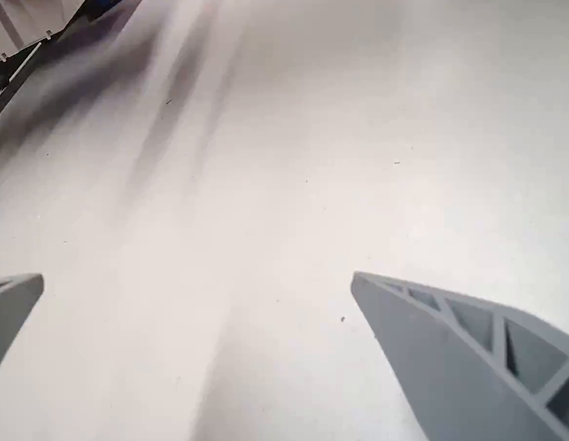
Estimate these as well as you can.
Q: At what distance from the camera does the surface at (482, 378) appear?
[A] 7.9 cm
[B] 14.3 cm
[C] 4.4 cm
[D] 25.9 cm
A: A
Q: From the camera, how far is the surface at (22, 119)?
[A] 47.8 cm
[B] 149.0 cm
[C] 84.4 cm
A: A
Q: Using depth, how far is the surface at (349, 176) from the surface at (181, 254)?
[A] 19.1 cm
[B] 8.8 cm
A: B
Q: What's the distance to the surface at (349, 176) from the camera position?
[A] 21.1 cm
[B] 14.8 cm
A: A
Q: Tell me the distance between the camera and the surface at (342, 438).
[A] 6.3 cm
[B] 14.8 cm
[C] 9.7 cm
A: B
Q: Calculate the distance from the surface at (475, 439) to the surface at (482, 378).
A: 1.1 cm
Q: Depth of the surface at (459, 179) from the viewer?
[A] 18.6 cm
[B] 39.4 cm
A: A
